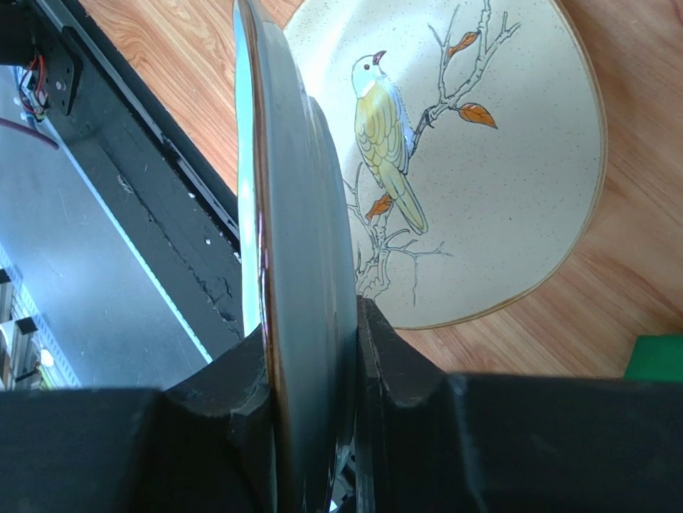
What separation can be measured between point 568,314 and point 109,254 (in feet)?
1.585

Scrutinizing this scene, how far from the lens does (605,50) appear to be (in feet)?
0.662

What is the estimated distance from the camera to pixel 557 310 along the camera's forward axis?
24.2 centimetres

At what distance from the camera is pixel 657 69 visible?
7.59 inches

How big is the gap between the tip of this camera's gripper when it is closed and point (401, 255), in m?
0.132

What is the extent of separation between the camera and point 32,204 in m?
0.638

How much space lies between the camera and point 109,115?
1.499ft

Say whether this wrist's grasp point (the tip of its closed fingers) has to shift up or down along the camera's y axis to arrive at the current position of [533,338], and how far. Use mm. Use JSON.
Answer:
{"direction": "down", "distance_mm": 28}

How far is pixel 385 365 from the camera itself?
0.089m

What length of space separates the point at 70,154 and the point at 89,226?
0.086m

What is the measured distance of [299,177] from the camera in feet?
0.314

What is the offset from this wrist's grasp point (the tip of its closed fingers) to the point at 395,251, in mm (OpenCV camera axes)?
(39, -20, 125)

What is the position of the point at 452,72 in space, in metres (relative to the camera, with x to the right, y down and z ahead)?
(0.055, -0.091, 0.229)

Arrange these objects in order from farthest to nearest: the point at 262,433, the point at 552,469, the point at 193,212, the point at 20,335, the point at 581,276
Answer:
the point at 20,335 → the point at 193,212 → the point at 581,276 → the point at 262,433 → the point at 552,469

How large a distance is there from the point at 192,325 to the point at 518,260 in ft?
1.091

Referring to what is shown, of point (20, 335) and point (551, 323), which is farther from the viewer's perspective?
point (20, 335)

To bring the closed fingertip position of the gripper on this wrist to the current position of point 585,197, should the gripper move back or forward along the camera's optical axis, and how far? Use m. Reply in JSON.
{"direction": "forward", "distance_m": 0.048}

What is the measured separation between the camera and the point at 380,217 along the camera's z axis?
279mm

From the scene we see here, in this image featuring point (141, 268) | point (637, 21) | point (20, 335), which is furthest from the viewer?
point (20, 335)

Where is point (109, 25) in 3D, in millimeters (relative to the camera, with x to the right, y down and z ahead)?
(-219, -219, 421)

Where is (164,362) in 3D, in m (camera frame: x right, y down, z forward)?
(-0.199, 0.119, 0.506)

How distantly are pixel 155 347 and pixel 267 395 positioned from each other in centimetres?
48.2

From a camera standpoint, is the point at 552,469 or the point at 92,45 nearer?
the point at 552,469

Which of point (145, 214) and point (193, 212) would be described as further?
point (145, 214)

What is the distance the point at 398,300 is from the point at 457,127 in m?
0.101

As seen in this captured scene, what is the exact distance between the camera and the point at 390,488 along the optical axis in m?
0.067

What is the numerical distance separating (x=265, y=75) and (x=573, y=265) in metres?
0.195
